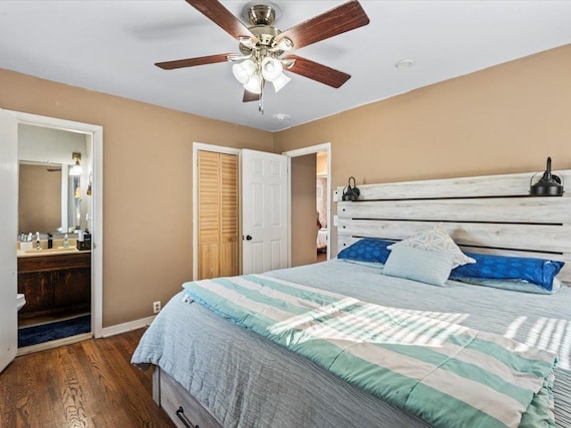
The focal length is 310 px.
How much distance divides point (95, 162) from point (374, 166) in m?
2.88

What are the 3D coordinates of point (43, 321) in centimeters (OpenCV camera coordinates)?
(-276, 122, 340)

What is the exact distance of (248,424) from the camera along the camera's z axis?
1201mm

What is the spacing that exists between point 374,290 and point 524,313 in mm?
759

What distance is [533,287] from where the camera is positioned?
79.7 inches

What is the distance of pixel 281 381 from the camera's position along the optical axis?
44.8 inches

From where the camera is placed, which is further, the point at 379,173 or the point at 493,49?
the point at 379,173

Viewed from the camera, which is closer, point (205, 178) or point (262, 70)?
point (262, 70)

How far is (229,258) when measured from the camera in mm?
4139

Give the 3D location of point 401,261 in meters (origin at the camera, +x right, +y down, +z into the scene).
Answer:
(0.90, 0.36, 2.42)

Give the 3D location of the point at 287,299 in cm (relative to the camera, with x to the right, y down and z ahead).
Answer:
(1, 45, 162)

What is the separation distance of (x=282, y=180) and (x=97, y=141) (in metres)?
2.31

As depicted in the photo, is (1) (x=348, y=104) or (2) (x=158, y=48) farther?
(1) (x=348, y=104)

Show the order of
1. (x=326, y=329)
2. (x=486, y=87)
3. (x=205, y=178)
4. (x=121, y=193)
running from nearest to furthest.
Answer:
(x=326, y=329), (x=486, y=87), (x=121, y=193), (x=205, y=178)

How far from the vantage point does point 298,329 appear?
4.09 feet

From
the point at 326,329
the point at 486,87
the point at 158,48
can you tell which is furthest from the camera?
the point at 486,87

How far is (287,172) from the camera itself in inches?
176

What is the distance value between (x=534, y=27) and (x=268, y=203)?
9.90 feet

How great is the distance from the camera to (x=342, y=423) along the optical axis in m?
0.95

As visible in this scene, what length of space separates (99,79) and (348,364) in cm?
305

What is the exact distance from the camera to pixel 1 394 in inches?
80.9

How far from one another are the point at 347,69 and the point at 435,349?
2.28m

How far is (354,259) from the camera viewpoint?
300cm
